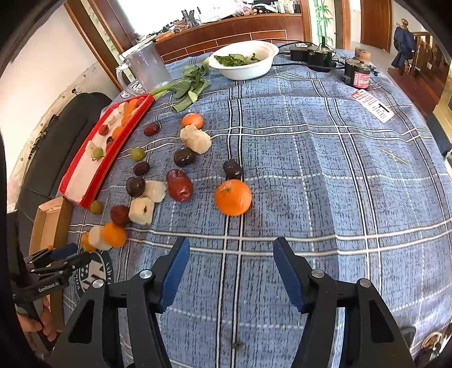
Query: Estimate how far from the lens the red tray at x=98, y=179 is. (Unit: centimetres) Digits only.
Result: 25.4
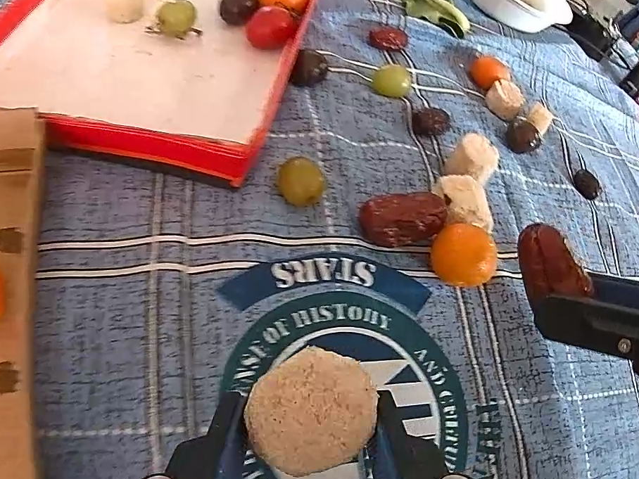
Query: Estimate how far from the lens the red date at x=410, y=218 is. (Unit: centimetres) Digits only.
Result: 20.3
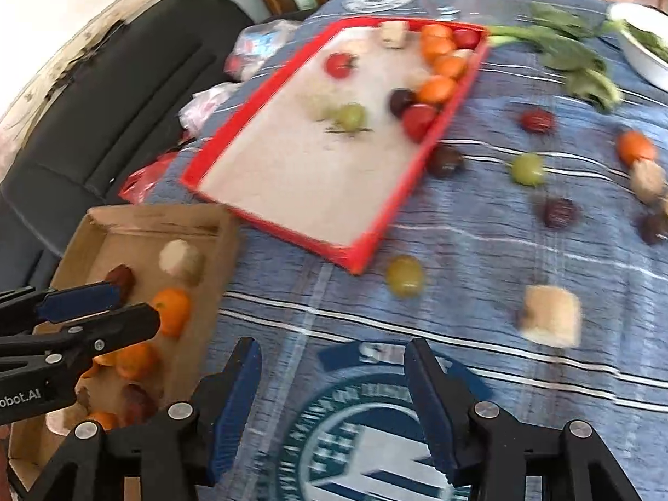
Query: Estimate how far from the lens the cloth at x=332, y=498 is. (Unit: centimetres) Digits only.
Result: 15.6
